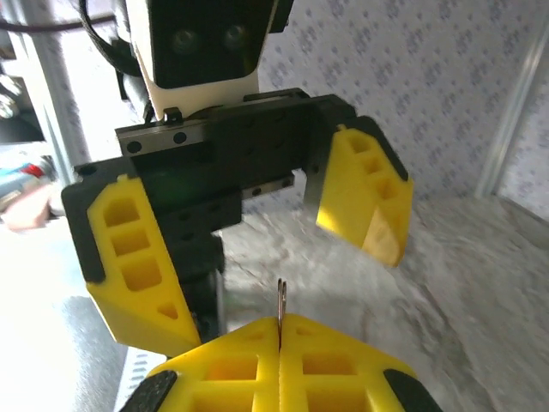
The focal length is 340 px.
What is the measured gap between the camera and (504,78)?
0.77 meters

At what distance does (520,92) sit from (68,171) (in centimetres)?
102.2

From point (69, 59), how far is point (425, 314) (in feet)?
2.45

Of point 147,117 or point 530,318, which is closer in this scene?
point 147,117

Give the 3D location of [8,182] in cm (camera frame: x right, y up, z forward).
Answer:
(-62.4, 5.6, 77.4)

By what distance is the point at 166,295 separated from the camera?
10.3cm

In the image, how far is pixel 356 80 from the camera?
0.71m

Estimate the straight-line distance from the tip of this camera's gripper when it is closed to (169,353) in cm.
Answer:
3.8

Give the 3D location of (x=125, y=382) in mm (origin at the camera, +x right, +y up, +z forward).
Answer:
(-184, -215, 406)

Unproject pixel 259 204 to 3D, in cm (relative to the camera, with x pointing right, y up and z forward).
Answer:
(-3.9, 0.4, 80.5)

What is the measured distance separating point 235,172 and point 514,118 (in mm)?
896

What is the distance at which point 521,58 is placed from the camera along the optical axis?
75.5 centimetres

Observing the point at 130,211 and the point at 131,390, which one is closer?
the point at 130,211

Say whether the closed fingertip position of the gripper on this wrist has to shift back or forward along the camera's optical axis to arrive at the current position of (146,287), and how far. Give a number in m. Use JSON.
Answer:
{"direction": "forward", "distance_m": 0.017}

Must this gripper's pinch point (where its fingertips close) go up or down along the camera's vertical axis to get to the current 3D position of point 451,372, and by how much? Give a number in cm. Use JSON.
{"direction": "down", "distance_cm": 17.6}

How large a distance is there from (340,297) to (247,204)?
0.35 metres

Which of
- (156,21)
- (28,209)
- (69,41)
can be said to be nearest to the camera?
(156,21)

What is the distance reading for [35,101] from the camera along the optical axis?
0.60m

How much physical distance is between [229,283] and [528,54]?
2.705ft

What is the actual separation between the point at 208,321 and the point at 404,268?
0.35 meters

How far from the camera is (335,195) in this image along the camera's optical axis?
0.16 meters

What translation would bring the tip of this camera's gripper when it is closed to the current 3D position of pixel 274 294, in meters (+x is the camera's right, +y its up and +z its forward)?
(-0.004, -0.107, 0.447)

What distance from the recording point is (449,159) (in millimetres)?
854

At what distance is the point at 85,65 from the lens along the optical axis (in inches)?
24.05

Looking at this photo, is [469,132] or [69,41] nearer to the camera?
[69,41]

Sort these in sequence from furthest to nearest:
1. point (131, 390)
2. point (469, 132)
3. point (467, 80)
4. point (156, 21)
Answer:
point (469, 132) > point (467, 80) > point (131, 390) > point (156, 21)

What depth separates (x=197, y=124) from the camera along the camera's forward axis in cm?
14.6
